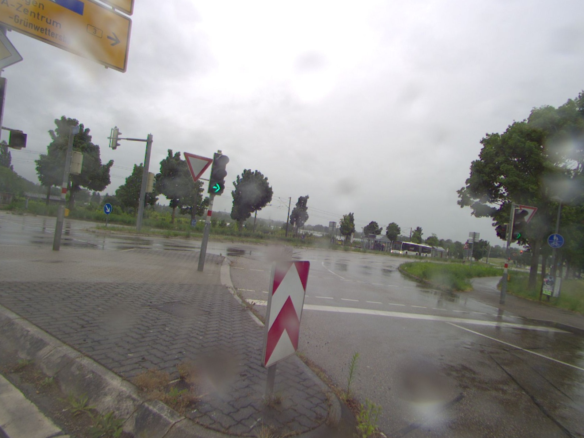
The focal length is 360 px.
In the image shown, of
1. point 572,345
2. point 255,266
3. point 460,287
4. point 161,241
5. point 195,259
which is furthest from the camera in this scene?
point 161,241

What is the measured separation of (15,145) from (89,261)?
312 cm

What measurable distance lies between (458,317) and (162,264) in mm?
8280

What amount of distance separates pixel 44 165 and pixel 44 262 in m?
33.0

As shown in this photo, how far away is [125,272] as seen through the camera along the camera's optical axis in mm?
8487

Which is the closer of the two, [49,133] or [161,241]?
[161,241]

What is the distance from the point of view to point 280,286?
1016cm

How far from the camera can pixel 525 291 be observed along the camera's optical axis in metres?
18.0

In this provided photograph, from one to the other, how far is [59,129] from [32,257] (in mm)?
36205

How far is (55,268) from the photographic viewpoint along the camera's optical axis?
25.5 feet

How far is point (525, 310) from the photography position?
11.9 metres

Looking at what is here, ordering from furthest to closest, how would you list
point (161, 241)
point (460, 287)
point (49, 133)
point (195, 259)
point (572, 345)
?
point (49, 133) → point (161, 241) → point (460, 287) → point (195, 259) → point (572, 345)

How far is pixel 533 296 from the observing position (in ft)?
53.5

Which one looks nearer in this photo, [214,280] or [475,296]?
[214,280]

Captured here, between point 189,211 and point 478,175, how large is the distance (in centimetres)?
5182

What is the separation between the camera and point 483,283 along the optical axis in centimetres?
2245

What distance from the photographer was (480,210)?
768 inches

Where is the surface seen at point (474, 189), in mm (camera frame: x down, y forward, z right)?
(-1631, 20329, 10524)

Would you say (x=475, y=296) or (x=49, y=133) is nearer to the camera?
(x=475, y=296)

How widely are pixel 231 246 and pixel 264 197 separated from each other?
28.7 metres

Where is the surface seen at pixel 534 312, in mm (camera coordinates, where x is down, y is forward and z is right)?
(3034, 11667, 8148)

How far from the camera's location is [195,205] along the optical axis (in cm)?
5220

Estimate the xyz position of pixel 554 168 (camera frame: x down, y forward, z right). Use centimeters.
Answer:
(-211, 1524, 1146)
